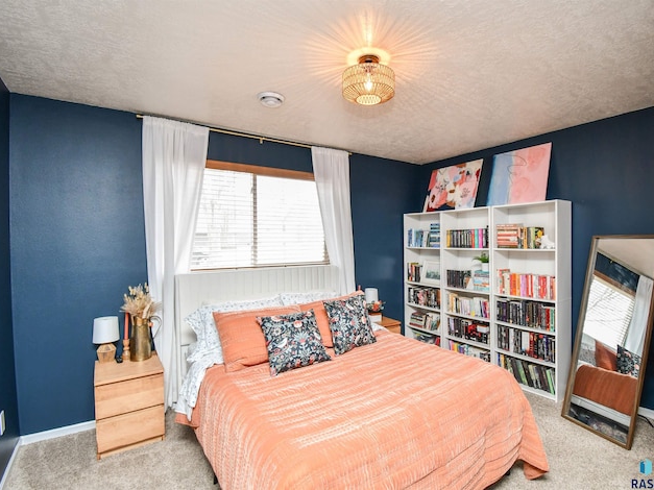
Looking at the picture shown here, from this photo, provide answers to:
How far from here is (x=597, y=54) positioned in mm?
2012

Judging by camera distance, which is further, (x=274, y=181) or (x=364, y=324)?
(x=274, y=181)

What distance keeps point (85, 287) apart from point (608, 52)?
3.86 m

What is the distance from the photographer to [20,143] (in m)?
2.56

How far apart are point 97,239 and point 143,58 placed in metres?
1.50

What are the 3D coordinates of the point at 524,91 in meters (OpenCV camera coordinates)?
(1.41, -1.10, 2.51)

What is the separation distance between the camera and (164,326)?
302 centimetres

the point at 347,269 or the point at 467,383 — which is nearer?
the point at 467,383

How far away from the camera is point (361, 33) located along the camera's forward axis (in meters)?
1.80

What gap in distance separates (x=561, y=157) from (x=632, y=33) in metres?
1.79

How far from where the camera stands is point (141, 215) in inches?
118

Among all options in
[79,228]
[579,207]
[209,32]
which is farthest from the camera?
[579,207]

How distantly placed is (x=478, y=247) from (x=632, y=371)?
1657 millimetres

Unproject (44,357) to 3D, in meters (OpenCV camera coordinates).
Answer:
(-2.12, 0.84, 2.65)

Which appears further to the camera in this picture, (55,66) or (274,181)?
(274,181)

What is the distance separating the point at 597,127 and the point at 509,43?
6.33 ft

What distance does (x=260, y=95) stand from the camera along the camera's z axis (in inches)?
101

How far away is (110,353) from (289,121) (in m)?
2.39

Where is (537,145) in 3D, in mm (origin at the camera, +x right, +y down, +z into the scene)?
(2139, -1011, 3561)

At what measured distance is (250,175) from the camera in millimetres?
3550

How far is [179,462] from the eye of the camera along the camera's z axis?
2.33 metres

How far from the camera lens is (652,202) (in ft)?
9.44

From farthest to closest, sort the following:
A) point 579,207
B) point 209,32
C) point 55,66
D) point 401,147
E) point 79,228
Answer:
point 401,147, point 579,207, point 79,228, point 55,66, point 209,32
